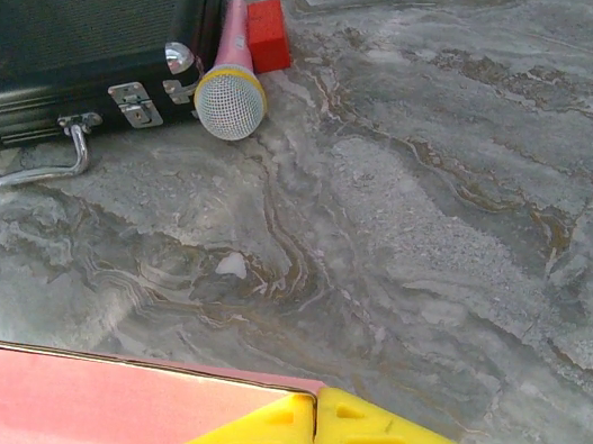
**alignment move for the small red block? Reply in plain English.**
Just 33 millimetres to the left and 74 millimetres up.

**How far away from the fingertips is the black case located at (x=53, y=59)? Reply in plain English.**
Roughly 353 millimetres.

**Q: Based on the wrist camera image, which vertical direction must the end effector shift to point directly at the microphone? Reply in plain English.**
Direction: up.

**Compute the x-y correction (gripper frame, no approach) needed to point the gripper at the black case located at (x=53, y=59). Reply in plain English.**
To line the gripper up with the black case located at (x=53, y=59) in its own frame, it should move 192 millimetres to the left and 63 millimetres up.

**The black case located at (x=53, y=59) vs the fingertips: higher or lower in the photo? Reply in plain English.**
The black case located at (x=53, y=59) is higher in the photo.

